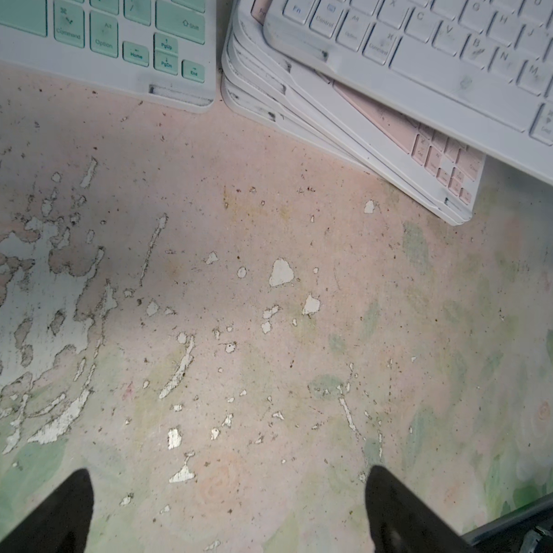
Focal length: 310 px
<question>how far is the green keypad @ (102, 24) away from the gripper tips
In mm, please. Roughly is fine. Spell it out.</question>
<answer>Two hundred four millimetres</answer>
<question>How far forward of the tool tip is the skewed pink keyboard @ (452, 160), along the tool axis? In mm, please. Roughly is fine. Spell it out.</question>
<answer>Two hundred three millimetres</answer>
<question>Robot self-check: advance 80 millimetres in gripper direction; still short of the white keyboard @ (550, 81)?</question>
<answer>Yes</answer>
